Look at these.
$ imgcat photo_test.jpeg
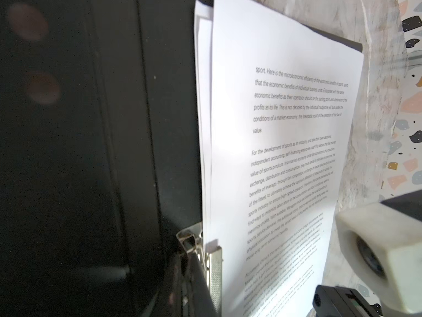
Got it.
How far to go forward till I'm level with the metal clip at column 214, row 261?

Approximately 0.012 m.

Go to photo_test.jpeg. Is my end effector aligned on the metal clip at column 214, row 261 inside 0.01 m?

No.

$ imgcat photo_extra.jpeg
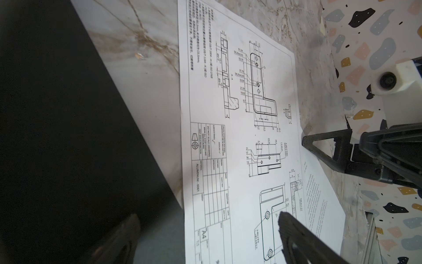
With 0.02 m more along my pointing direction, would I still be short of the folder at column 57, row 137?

No.

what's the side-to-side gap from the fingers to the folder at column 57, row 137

Left: 0.078 m.

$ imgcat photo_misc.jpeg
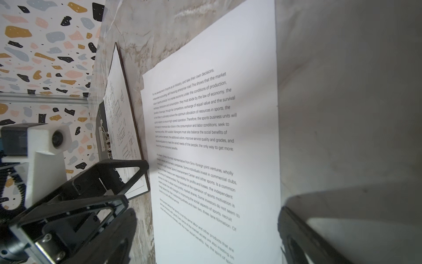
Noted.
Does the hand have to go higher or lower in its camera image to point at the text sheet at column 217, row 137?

Up.

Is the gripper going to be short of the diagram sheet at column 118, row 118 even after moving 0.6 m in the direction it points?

No.

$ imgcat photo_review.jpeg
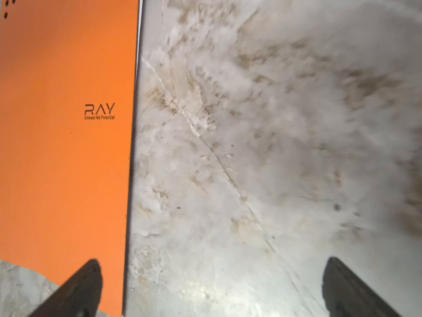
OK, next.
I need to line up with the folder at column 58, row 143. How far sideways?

Left: 0.154 m.

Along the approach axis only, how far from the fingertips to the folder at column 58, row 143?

Approximately 0.155 m.

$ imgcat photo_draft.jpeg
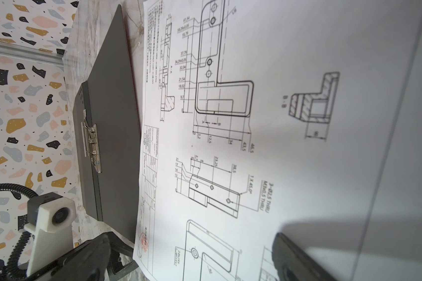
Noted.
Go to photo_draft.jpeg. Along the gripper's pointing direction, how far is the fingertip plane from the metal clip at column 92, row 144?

Approximately 0.275 m.

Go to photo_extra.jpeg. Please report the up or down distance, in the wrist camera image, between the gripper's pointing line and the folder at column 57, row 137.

Up: 0.054 m.

